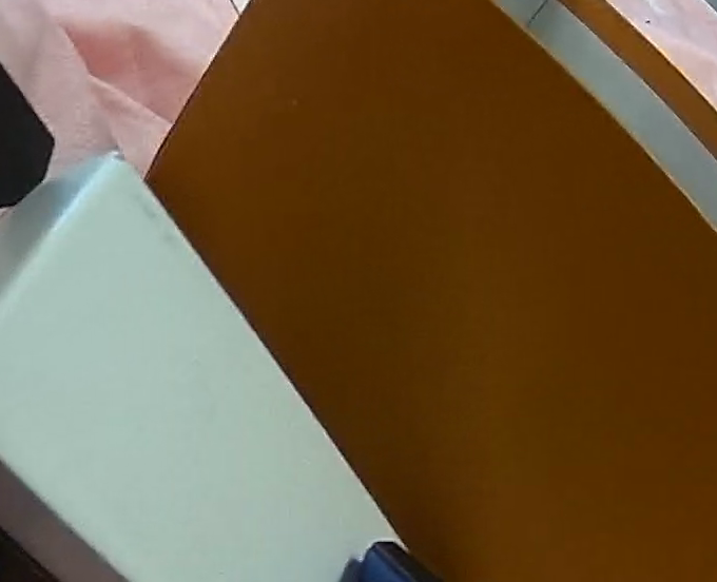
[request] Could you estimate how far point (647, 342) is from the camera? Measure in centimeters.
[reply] 15.8cm.
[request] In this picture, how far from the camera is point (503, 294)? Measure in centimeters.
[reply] 17.3cm.
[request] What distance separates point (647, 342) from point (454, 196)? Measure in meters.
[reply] 0.052m.
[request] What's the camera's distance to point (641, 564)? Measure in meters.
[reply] 0.169m.
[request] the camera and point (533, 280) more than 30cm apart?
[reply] No.
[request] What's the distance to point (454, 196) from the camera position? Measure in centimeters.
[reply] 17.4cm.
